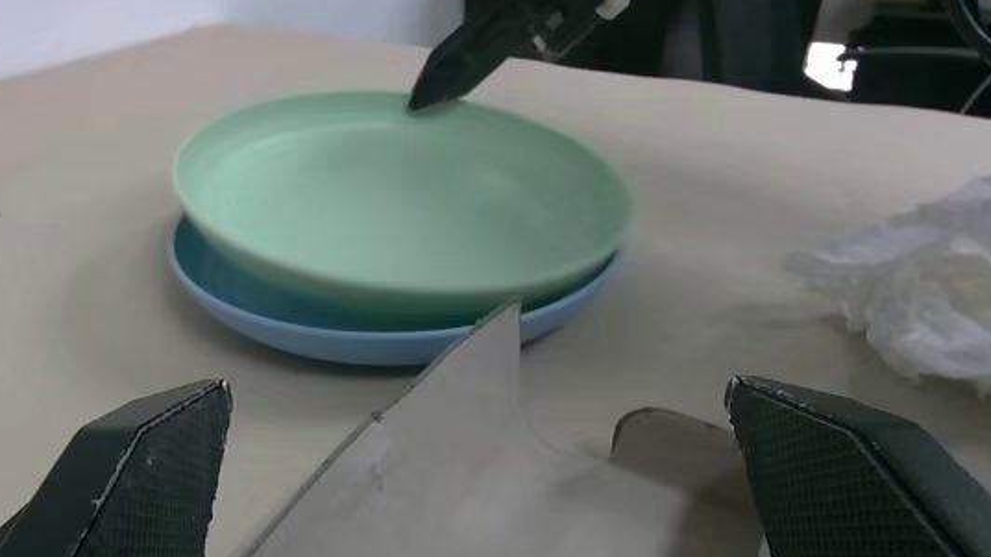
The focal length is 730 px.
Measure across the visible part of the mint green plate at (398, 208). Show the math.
Physical size ~ 18.8 cm
Edge pixels: (174, 177), (621, 239)
Apparent size = sqrt((621 - 174)**2 + (239 - 177)**2) = 451 px
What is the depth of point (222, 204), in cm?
31.8
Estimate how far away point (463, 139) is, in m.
0.375
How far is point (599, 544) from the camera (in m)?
0.203
